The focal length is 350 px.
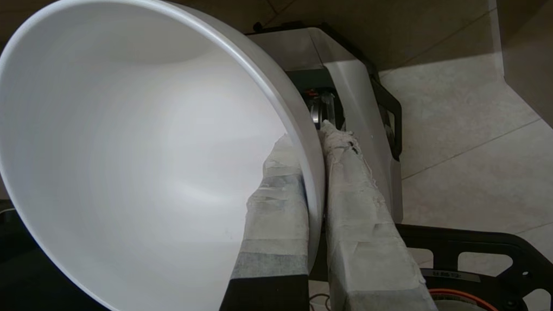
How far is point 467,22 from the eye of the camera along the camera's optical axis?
2.720 feet

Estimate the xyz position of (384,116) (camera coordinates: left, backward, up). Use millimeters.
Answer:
(-274, -878, 97)

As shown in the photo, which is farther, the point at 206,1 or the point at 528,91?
the point at 206,1

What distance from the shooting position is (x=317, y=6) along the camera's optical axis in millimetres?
911

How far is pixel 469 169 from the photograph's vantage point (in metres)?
0.986

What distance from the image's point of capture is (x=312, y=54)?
810 mm

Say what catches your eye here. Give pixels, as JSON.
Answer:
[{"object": "dish", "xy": [141, 162]}]

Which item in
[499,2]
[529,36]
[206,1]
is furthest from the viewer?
[206,1]

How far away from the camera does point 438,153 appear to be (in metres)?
0.996

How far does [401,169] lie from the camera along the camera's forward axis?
1.052 metres

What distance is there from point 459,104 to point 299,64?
17.66 inches

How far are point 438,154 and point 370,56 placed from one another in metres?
0.348

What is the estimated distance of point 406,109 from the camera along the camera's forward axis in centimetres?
96.8

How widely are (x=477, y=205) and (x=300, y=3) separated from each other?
780mm

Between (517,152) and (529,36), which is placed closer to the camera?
(529,36)

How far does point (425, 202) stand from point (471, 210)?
0.440 feet

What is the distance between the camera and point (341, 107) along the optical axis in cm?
82.5

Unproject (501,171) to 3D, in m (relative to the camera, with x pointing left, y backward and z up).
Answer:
(-0.635, -0.962, -0.045)
